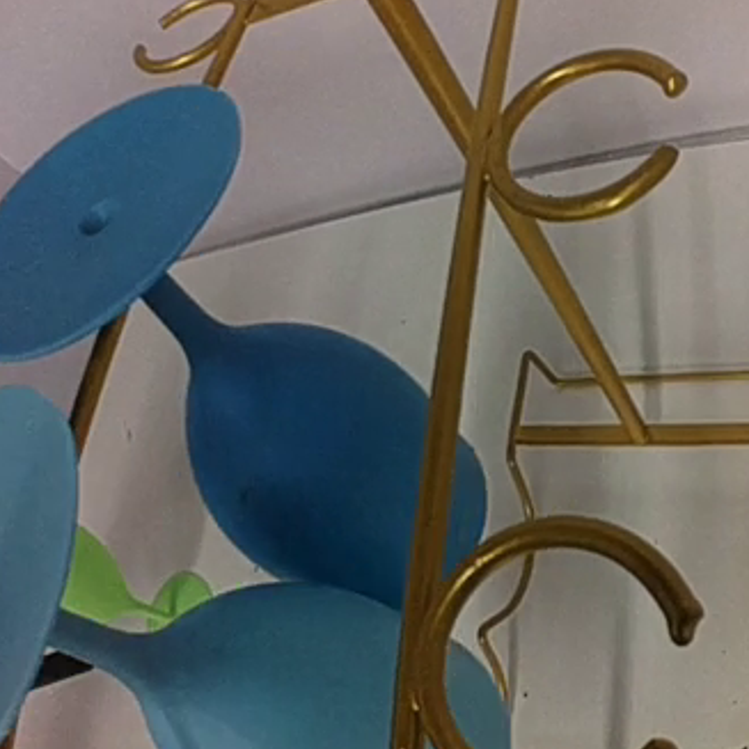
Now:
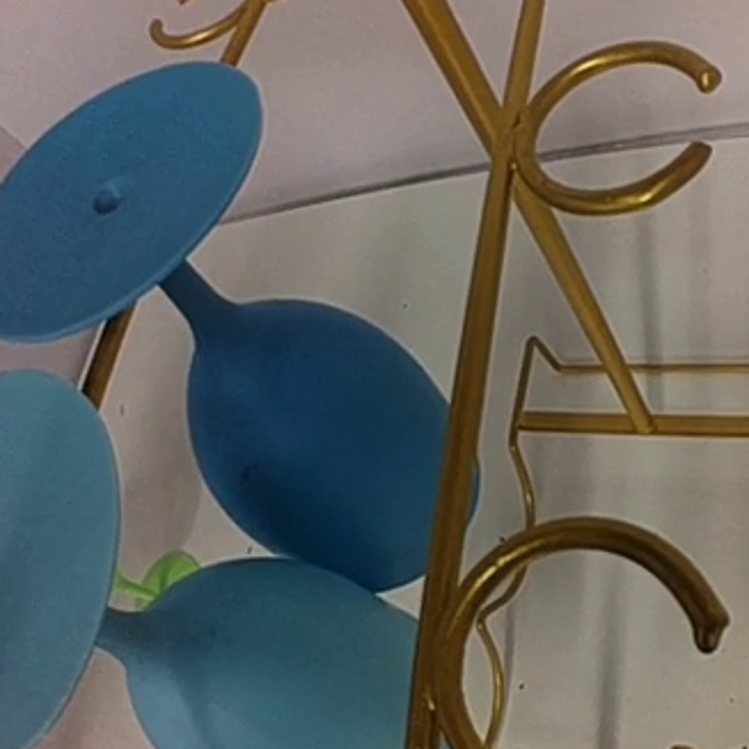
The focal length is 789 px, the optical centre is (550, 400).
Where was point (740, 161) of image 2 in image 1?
[735, 165]
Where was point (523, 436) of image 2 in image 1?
[521, 450]
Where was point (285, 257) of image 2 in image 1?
[283, 279]
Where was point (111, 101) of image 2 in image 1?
[90, 132]
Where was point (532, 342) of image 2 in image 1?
[528, 356]
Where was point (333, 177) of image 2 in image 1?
[328, 198]
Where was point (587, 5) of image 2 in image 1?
[571, 18]
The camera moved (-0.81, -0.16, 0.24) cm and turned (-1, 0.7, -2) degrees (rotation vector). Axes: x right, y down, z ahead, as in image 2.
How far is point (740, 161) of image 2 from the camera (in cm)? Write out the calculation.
Match in image 1: (735, 165)
Lens distortion: too large to triangulate
Depth ≈ 52.2 cm
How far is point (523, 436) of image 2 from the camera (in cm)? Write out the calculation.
Match in image 1: (521, 450)
Lens distortion: small
Corrected for the turn = (521, 450) rotated by (1, -0.7, 2) degrees = (510, 435)
Shift in x = 510 - 523 = -13 px
Pixels from centre = 510 - 550 = -40 px
Depth = (focal length × move right - pixels from centre × move ahead) / shift = (789 × (-0.81) - (-40) × 0.24) / (-13) = (-639.09 - (-9.6)) / (-13) = -629.49 / (-13) = 48.4 cm
